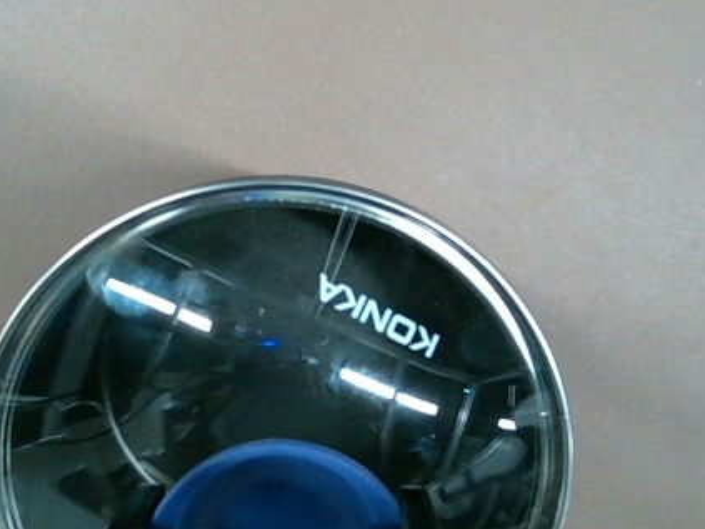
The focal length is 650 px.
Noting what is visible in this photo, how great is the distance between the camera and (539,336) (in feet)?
0.580

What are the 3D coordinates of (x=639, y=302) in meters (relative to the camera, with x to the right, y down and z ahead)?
(0.120, 0.016, 0.276)

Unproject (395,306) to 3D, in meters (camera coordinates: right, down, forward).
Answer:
(0.012, 0.012, 0.181)

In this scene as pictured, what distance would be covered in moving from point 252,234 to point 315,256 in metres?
0.019

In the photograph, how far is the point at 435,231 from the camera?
0.176m

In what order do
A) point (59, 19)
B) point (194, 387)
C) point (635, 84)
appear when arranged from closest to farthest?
point (194, 387), point (59, 19), point (635, 84)

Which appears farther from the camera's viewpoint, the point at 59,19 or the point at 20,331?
the point at 59,19

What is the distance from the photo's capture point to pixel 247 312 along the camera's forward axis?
0.186 metres

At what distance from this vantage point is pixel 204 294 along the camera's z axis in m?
0.183

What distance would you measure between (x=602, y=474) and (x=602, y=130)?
0.485 feet

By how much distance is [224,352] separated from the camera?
188 mm

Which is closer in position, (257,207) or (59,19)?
(257,207)

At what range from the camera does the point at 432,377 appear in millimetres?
183

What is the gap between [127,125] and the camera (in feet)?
0.810

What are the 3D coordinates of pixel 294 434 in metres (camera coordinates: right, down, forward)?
(-0.018, 0.052, 0.193)

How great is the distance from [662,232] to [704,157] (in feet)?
0.110

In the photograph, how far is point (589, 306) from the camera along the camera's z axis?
0.899 ft

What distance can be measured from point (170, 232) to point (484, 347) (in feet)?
0.302

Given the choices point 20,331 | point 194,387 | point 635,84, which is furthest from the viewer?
point 635,84

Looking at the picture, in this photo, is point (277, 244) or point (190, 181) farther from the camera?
point (190, 181)

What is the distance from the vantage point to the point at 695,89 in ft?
0.870

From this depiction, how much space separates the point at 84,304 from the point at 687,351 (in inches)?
9.59
